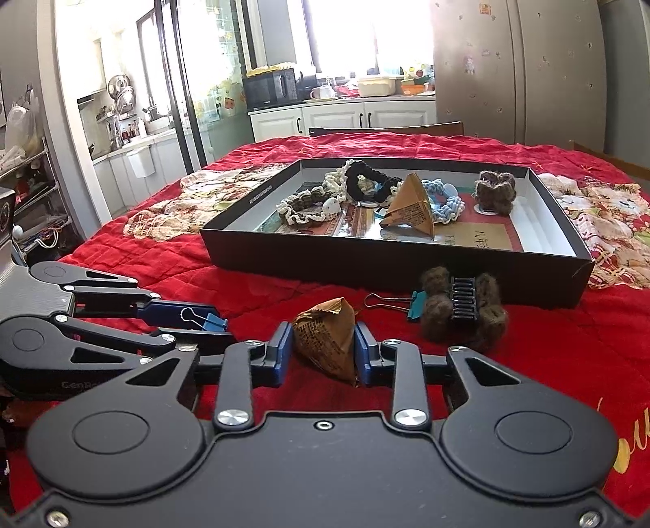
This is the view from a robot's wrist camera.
From where the picture was taken, the spot at [519, 356] is about 14.3 centimeters away.
From where the picture was taken, the spot at [281, 338] is about 11.4 centimeters away.
The camera sees the spot at [175, 156] at a depth of 229.6 centimeters.
From the look of it, the spot at [358, 71] is 199.1 centimeters from the camera.
The straight-line distance between the spot at [519, 356] and the spot at [480, 307] is 4.0 centimeters.
